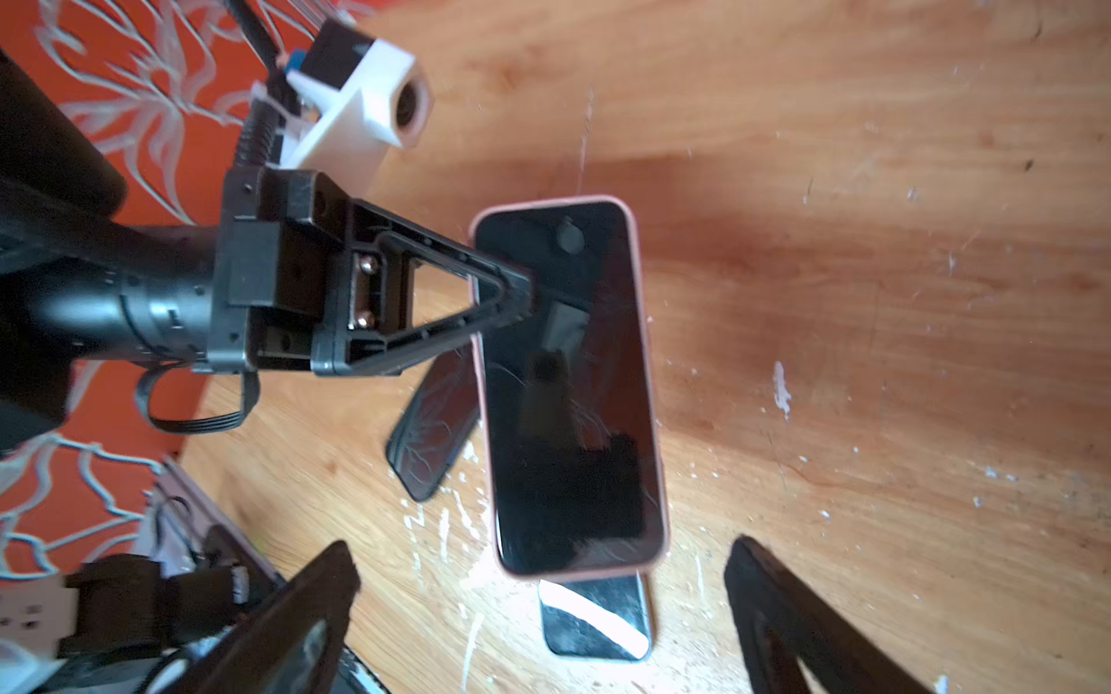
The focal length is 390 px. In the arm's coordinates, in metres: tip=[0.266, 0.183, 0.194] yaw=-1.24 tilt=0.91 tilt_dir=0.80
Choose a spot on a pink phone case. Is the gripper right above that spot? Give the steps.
Pink phone case: pixel (588, 574)
Going straight down, the gripper lands at: (635, 521)
Gap right in the image ≈ -0.019 m
Gap up in the image ≈ -0.019 m
Image right, in the arm's axes = (cos(yaw), sin(yaw)) = (cos(-1.24), sin(-1.24)) = (0.325, -0.946)
Image up, in the arm's axes = (-sin(yaw), cos(yaw)) = (0.946, 0.325)
Move = gap right × image right + gap up × image up = -0.019 × (0.325, -0.946) + (-0.019) × (0.946, 0.325) = (-0.024, 0.012) m
Target = tip + move = (0.266, 0.183) + (-0.024, 0.012) = (0.242, 0.195) m
Distance to move = √((-0.024)² + 0.012²) = 0.027 m
Lined up (within 0.02 m)? 0.027 ≥ 0.02, so no
